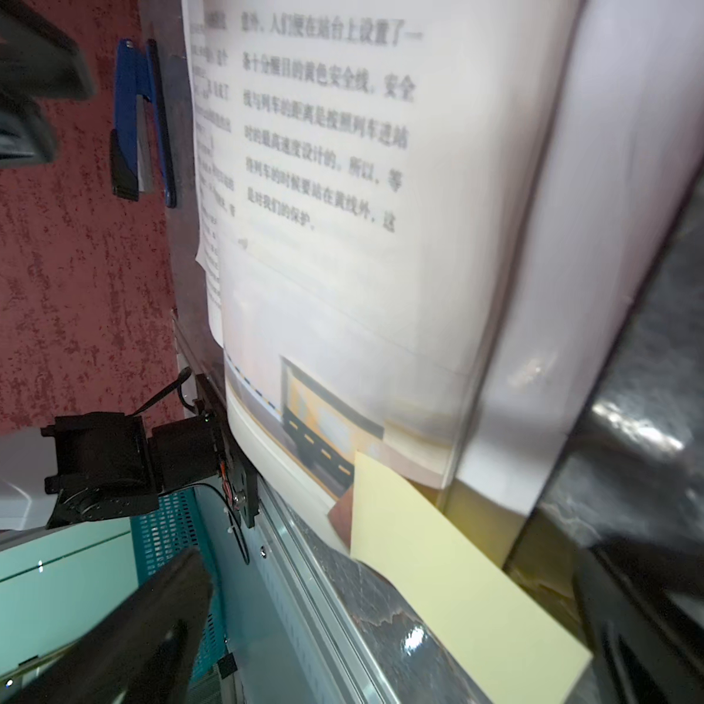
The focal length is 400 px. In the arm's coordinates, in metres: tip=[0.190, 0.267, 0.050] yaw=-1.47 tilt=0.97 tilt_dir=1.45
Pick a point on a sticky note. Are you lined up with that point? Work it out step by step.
Sticky note: at (454, 596)
Where the gripper would land, going straight down: (498, 507)
Offset right in the image ≈ -0.010 m
Offset up in the image ≈ -0.035 m
Image right, in the arm's axes = (cos(yaw), sin(yaw)) = (cos(-1.47), sin(-1.47)) = (0.101, -0.995)
Image up, in the arm's axes = (-sin(yaw), cos(yaw)) = (0.995, 0.101)
Move = offset right × image right + offset up × image up = -0.010 × (0.101, -0.995) + (-0.035) × (0.995, 0.101) = (-0.036, 0.006) m
New position = tip + move = (0.190, 0.267) + (-0.036, 0.006) = (0.154, 0.273) m
Length of the move = √((-0.036)² + 0.006²) = 0.036 m
Lined up (within 0.02 m)? 0.036 ≥ 0.02, so no
